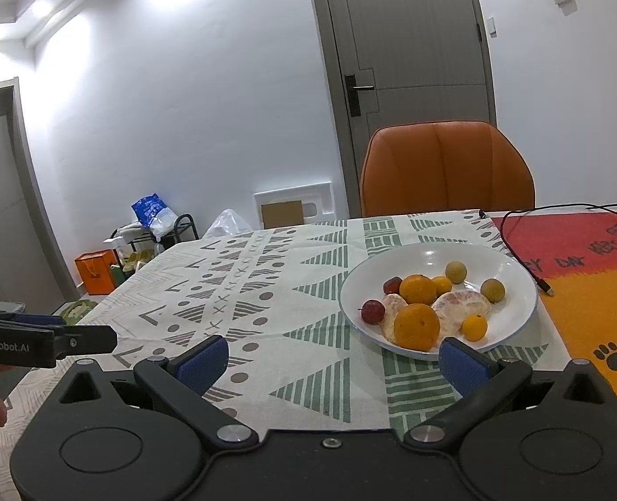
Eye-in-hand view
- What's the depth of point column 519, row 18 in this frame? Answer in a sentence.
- Along the camera's viewing axis, point column 519, row 18 is 91.8 cm out.
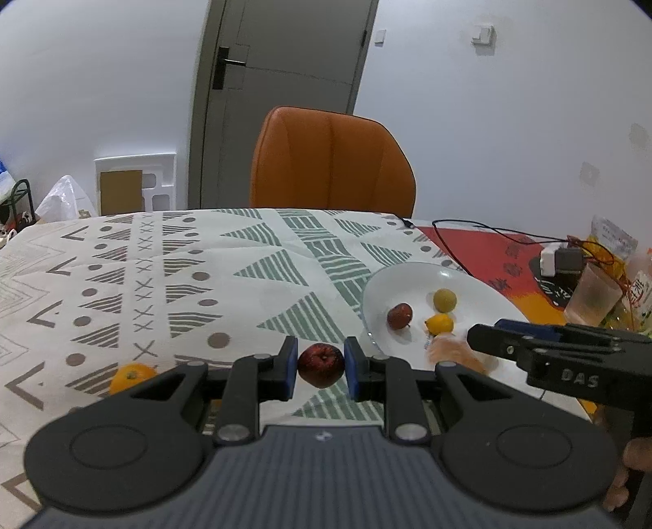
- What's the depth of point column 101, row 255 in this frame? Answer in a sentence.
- Along the camera's viewing axis, point column 101, row 255 is 29.5 cm out.
